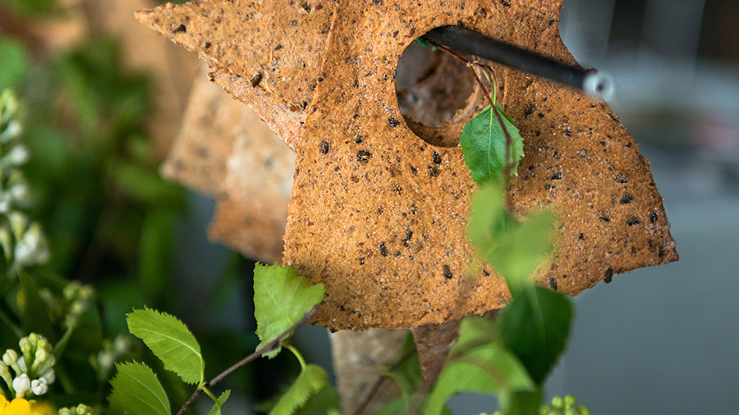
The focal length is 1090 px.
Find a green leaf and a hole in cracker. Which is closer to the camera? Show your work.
Green leaf: pixel (476, 368), depth ≈ 27.2 cm
Hole in cracker: pixel (436, 94), depth ≈ 38.8 cm
Compare the depths: 27.2 < 38.8
Closer to the camera: green leaf
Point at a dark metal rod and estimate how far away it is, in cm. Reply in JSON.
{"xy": [519, 58], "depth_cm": 29.6}
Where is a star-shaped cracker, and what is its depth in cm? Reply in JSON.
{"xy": [415, 167], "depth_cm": 32.7}
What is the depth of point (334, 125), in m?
0.326
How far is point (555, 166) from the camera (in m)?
0.326
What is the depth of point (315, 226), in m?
0.326
